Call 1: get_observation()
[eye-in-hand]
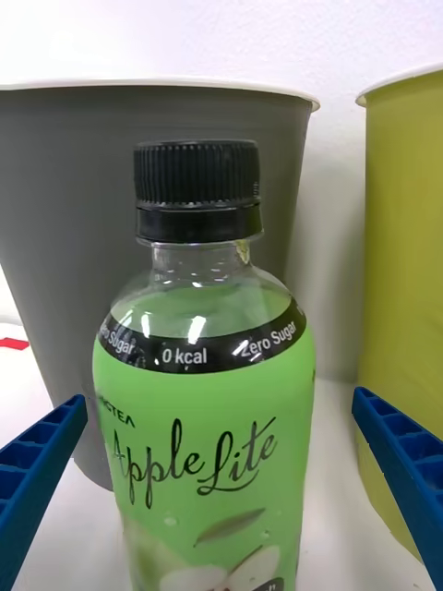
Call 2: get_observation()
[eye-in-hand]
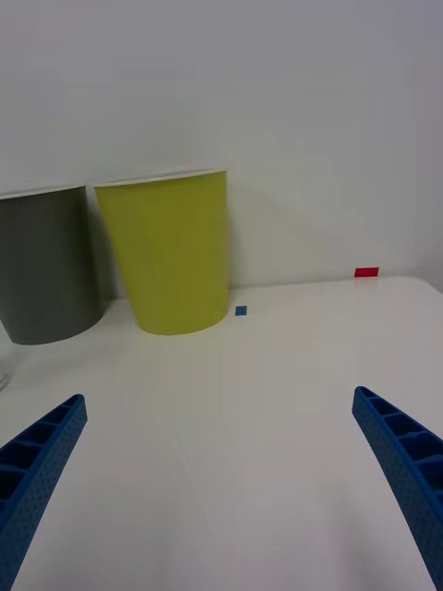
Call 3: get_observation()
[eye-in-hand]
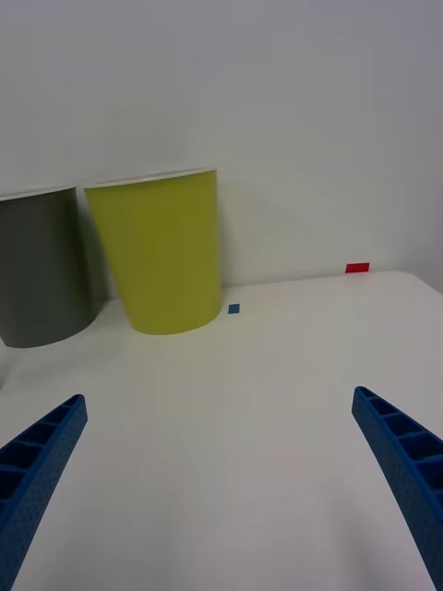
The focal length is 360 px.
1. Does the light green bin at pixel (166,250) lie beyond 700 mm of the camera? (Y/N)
N
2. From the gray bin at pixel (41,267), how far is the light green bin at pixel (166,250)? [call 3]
Just about 189 mm.
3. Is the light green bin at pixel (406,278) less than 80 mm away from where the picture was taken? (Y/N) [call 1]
N
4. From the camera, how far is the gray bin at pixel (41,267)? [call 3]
525 mm.
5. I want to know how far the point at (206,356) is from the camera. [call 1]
Estimated at 78 mm.
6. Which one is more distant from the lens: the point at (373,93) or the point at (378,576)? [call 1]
The point at (378,576) is farther.
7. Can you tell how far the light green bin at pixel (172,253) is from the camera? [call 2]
It's 497 mm away.
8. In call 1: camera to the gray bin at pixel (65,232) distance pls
That's 144 mm.
